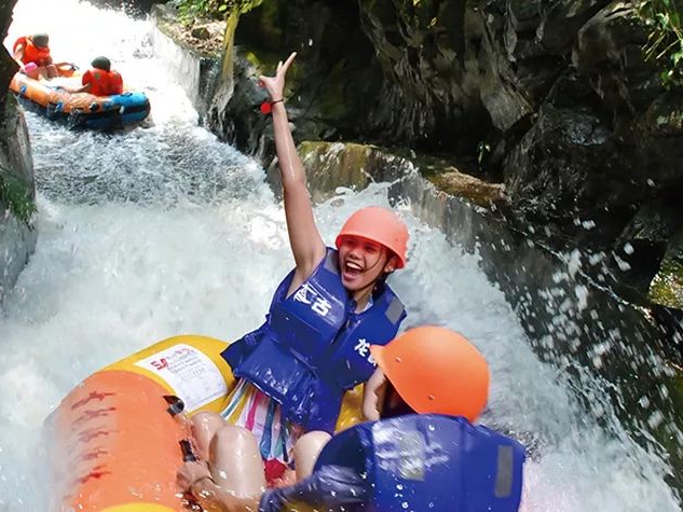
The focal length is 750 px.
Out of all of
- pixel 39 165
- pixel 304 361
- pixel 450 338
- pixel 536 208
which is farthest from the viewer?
pixel 39 165

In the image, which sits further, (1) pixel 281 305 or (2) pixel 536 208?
(2) pixel 536 208

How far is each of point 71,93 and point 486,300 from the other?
6.79 metres

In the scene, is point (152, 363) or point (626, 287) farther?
point (626, 287)

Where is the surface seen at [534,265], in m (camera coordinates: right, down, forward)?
(1.23, 0.06, 4.76)

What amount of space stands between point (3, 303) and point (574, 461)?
346cm

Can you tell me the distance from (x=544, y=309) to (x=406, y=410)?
254 cm

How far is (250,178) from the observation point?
27.2ft

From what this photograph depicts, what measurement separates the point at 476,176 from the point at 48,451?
4.20 meters

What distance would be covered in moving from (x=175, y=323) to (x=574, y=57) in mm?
3132

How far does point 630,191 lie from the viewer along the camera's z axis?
4.65m

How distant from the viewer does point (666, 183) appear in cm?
438

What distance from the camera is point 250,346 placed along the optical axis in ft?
10.2

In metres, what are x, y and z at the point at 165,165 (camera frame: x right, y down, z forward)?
(-2.02, -1.04, 8.72)

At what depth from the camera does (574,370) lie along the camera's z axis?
435cm

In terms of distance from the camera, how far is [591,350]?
429cm

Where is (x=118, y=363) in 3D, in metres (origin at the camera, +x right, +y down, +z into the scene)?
(-0.96, 0.46, 3.26)

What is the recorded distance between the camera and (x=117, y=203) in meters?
7.31

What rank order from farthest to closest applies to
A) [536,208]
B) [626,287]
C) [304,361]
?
1. [536,208]
2. [626,287]
3. [304,361]

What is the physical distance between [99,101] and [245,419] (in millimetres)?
7397

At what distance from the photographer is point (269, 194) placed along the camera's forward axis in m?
7.85

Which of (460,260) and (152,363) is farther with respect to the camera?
(460,260)

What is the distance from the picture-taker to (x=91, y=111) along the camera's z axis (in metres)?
9.42
